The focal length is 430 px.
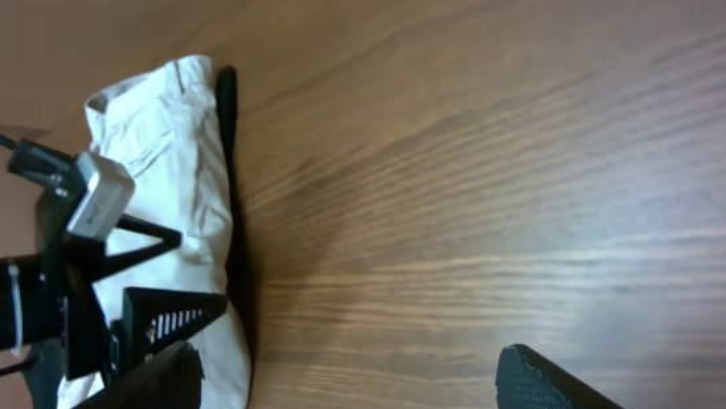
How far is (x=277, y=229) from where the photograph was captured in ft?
1.510

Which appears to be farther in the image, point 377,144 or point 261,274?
point 261,274

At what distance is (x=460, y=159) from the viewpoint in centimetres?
35.3

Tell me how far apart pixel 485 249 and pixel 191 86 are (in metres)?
0.407

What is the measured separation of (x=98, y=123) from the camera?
602 millimetres

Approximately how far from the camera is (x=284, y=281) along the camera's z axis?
1.447 feet

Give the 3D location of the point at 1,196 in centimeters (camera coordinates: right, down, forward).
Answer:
(-76.9, -1.7, 87.7)

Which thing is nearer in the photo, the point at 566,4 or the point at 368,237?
the point at 566,4

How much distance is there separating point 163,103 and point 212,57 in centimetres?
9.9

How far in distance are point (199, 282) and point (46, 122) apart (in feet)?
2.299

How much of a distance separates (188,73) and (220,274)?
0.872ft

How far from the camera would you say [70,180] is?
0.244m

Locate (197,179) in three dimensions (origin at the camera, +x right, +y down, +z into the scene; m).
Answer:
(-0.184, -0.028, 0.469)

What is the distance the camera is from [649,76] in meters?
0.287

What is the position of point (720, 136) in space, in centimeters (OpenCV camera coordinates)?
(21.3, -4.0, 26.1)

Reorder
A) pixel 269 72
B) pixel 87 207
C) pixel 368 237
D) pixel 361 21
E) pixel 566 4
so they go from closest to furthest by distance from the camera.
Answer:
pixel 87 207, pixel 566 4, pixel 368 237, pixel 361 21, pixel 269 72

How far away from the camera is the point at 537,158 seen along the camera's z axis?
319 mm

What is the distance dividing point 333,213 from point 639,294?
10.00 inches

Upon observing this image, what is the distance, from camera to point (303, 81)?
0.470 meters

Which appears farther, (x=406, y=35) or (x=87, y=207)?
(x=406, y=35)

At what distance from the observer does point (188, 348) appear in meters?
0.089

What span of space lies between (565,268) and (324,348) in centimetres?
22.3

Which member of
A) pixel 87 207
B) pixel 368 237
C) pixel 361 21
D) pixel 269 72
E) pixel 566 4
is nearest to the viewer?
pixel 87 207
